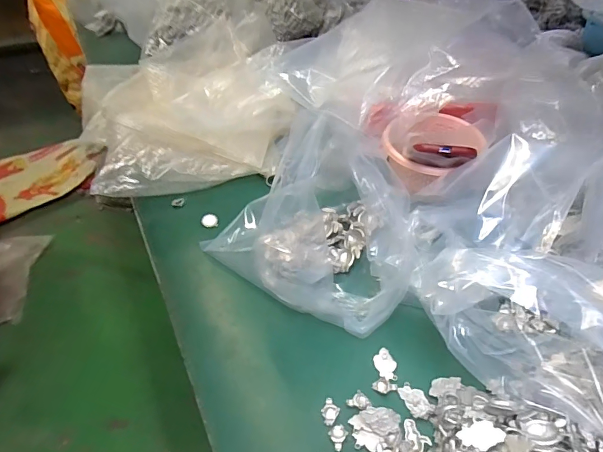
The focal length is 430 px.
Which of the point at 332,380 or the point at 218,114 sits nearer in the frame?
the point at 332,380

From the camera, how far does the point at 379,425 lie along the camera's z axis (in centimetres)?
40.6

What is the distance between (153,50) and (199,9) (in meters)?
0.137

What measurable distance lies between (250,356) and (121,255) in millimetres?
1047

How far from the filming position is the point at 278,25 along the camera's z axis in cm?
98.9

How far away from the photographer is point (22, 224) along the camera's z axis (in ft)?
5.086

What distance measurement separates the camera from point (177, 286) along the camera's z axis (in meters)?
0.536

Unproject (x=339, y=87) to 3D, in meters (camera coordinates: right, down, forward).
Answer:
(0.055, -0.198, 0.611)

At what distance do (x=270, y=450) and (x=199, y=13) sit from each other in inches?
34.58

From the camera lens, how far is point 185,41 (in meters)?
0.939

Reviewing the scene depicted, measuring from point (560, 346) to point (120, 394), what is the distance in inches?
41.85

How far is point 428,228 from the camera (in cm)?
52.7

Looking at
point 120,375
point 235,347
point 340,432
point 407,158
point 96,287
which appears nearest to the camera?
point 340,432

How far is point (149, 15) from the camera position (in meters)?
0.998

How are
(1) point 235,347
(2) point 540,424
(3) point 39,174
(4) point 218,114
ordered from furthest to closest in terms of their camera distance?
(3) point 39,174
(4) point 218,114
(1) point 235,347
(2) point 540,424

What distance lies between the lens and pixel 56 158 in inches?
65.13

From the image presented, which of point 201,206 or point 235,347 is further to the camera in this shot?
point 201,206

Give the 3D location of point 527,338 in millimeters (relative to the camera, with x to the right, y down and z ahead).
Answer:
(213, 106, 393)

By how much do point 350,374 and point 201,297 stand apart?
0.203m

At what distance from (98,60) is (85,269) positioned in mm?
676

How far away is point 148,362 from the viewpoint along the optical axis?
116.1 cm

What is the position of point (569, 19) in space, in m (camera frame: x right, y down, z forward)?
(0.558, -0.430, 0.862)

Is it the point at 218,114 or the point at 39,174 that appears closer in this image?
the point at 218,114
